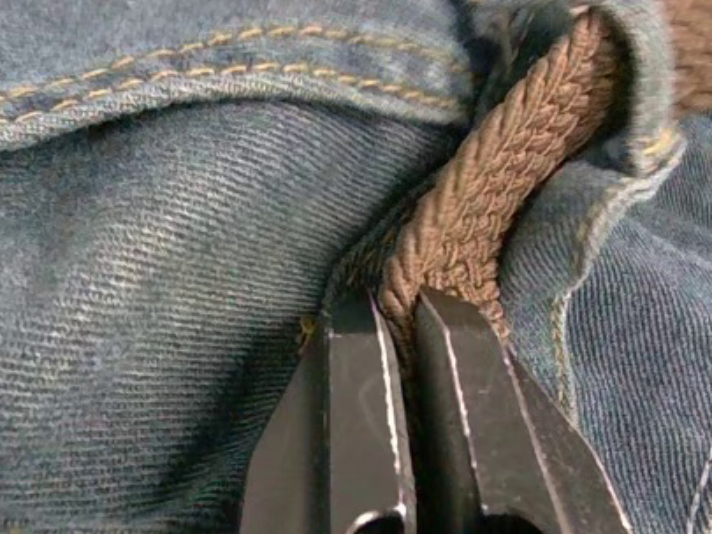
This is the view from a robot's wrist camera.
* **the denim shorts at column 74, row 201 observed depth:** 0.086 m
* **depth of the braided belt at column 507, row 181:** 0.098 m
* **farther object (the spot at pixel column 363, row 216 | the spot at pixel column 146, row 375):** the spot at pixel column 363, row 216
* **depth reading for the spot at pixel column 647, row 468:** 0.113 m
